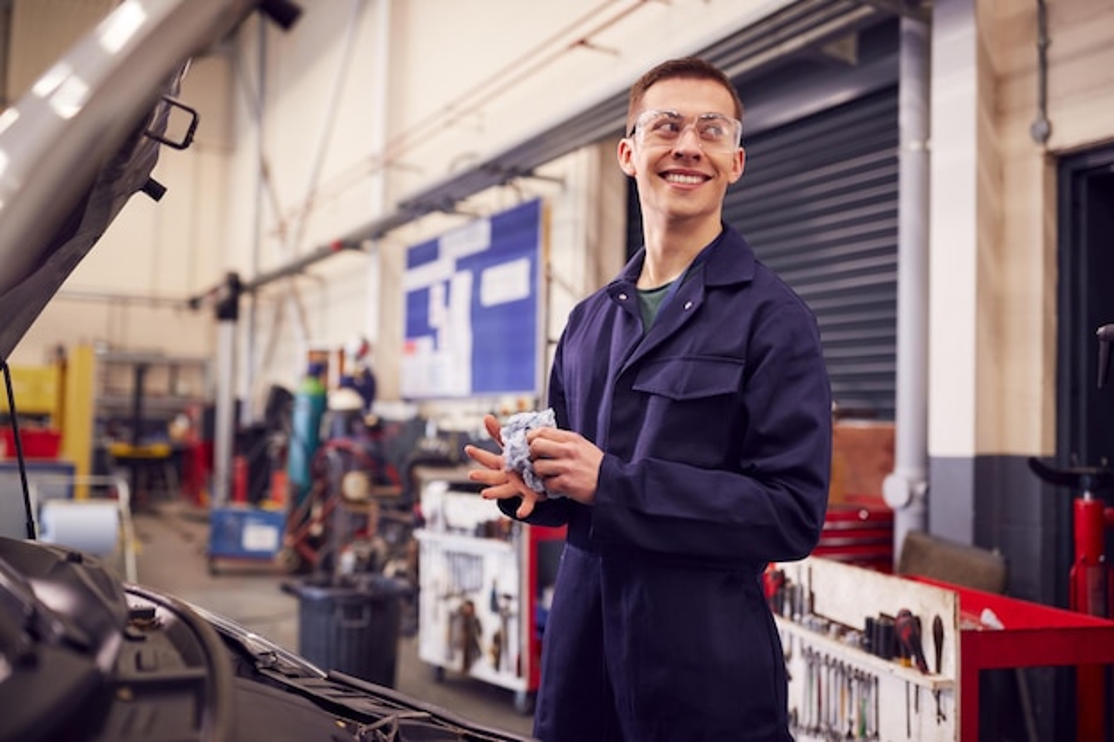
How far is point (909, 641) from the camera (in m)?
2.334
